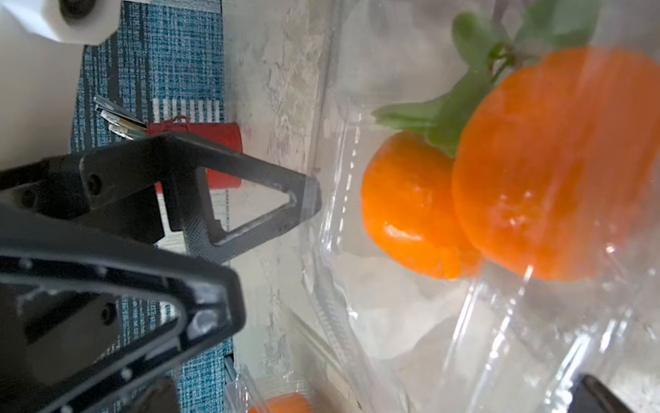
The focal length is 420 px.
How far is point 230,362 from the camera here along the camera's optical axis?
79.8cm

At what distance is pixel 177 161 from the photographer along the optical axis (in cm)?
21.4

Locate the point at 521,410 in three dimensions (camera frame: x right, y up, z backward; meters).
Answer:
(0.084, -0.082, -0.185)

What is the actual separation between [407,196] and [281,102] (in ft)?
1.011

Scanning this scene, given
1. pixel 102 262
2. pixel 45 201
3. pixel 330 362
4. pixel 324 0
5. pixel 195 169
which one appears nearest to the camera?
pixel 102 262

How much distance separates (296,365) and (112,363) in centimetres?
35.3

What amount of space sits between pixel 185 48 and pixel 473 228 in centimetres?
69.9

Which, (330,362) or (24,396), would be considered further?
(330,362)

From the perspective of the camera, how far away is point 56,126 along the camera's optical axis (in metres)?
0.170

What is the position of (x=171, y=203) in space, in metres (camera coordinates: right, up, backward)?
(-0.078, 0.003, -0.220)

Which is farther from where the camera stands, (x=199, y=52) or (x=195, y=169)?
(x=199, y=52)

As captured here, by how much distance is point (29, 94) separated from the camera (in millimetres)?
158

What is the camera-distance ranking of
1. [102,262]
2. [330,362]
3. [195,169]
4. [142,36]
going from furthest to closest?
1. [142,36]
2. [330,362]
3. [195,169]
4. [102,262]

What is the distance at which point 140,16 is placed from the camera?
682 millimetres

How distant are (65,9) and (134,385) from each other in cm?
11.7

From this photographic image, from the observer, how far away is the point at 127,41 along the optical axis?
681 millimetres

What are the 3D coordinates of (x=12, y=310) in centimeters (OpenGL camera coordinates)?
(-8.2, -2.4, -12.3)

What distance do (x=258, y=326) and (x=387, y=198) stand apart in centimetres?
46.9

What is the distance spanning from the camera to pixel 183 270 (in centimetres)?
11.6

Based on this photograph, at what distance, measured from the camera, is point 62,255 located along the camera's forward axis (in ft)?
0.370

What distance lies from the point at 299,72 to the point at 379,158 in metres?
0.242

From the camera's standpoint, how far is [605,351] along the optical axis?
0.476 feet
